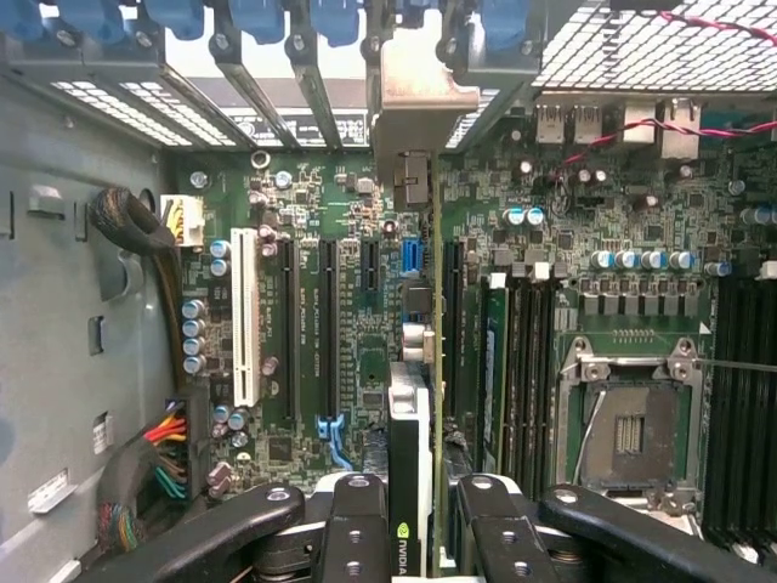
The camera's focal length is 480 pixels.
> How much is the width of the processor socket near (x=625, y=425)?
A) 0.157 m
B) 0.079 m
B)
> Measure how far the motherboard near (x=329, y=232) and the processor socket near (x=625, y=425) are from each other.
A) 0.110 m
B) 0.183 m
B)
